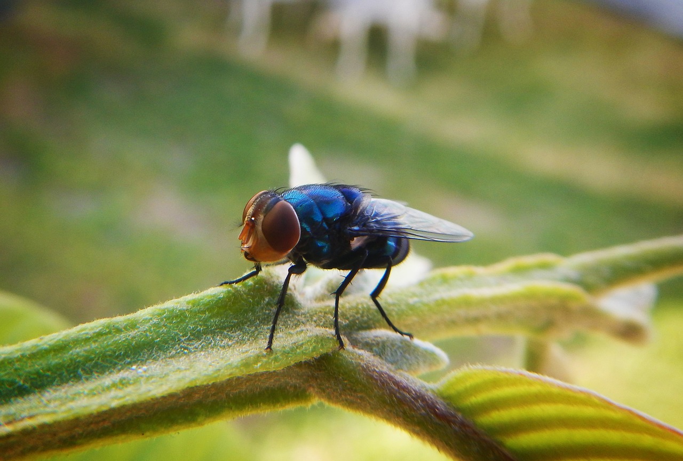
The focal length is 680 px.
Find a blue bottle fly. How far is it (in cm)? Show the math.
Pixel: (335, 235)
Opposite edges: (239, 237), (470, 235)
Apparent span = √((470 - 239)² + (237 - 235)²) = 231 px
Actual span ≈ 1.1 cm
Depth = focal length · actual span / apparent span = 680 · 1.1 / 231 = 3.2 cm
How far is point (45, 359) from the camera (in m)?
0.022
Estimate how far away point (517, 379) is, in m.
0.022
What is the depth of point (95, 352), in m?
0.022
